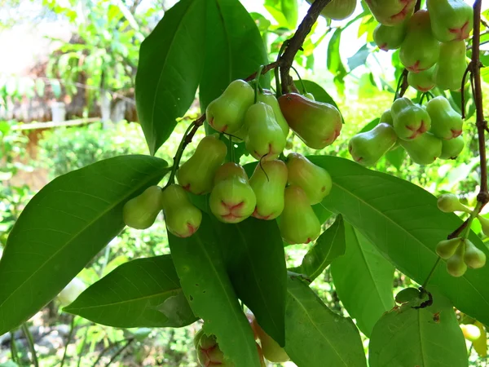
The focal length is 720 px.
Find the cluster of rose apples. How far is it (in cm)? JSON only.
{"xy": [268, 176], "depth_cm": 55.9}
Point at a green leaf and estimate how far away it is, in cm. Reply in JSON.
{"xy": [137, 296], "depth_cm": 59.9}
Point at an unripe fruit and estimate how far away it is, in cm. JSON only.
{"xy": [311, 120], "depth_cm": 55.0}
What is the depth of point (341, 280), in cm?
72.5
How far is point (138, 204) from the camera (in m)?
0.57
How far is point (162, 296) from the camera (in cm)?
60.3
